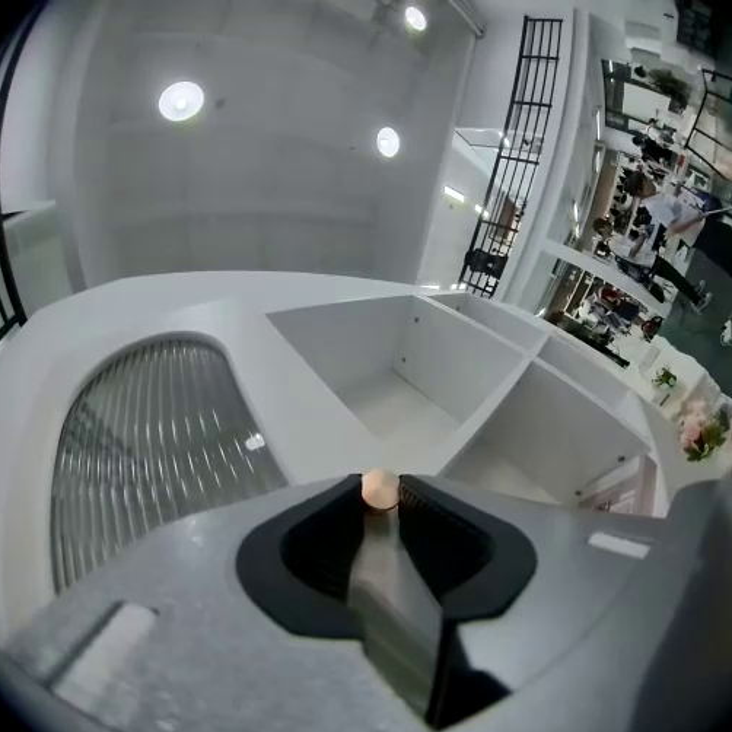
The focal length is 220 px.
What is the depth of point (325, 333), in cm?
42.9
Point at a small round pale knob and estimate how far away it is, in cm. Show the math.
Pixel: (381, 486)
Opposite edges: (380, 468), (380, 511)
Size in the image = 511 - 468 = 43 px
Physical size ~ 1.9 cm
Distance from the camera = focal length * physical size / size in the image = 220 * 1.9 / 43 = 9.7 cm
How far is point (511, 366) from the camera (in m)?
0.421
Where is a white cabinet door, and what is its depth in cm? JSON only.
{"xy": [296, 417], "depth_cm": 15.7}
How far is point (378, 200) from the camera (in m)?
4.163
